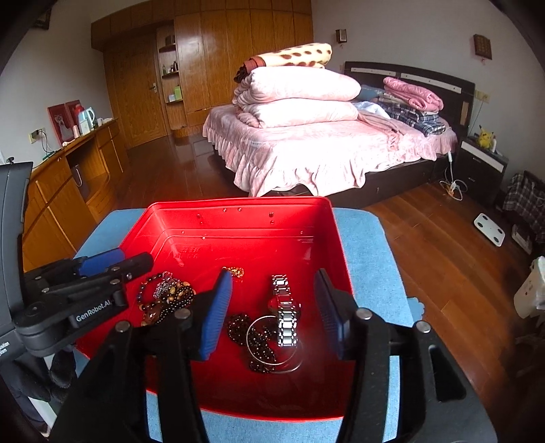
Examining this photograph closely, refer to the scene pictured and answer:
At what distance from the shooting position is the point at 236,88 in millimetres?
1086

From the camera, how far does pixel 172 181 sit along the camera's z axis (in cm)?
174.9

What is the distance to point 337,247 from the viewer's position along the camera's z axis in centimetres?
19.8

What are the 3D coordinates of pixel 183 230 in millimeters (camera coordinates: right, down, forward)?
(-138, 10, 300)

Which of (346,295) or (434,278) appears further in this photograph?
(434,278)

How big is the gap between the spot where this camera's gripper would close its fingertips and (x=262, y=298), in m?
0.108

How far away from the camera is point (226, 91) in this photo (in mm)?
2716

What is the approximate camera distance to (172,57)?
218.7 cm

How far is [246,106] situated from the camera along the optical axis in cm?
104.5

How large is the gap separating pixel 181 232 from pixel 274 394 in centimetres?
25.6

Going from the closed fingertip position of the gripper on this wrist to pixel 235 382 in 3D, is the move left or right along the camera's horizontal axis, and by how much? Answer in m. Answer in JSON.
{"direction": "left", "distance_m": 0.036}

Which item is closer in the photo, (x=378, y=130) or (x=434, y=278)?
(x=434, y=278)

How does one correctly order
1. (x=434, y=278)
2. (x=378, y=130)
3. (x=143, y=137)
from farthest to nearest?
(x=143, y=137), (x=378, y=130), (x=434, y=278)

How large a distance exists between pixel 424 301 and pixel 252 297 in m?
0.847

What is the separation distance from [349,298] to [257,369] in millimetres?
131

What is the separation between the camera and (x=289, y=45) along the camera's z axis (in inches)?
99.55

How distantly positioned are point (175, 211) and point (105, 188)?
149.1 centimetres

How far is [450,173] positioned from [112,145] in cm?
323.9

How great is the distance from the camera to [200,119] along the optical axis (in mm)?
2834

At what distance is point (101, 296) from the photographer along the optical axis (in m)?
0.084

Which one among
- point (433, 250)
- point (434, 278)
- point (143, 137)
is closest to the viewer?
point (434, 278)

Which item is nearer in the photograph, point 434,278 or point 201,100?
point 434,278

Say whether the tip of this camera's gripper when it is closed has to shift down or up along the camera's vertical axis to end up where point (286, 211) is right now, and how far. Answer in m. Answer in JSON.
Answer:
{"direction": "up", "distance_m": 0.053}

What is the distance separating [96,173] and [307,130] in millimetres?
1785

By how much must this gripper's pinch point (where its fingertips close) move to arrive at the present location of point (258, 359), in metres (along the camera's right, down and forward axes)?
(-0.014, 0.081, 0.024)

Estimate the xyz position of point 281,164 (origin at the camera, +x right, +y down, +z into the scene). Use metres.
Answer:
(0.034, -0.236, 0.808)

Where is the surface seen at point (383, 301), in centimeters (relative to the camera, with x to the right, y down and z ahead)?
(12.7, 8.9, 20.6)
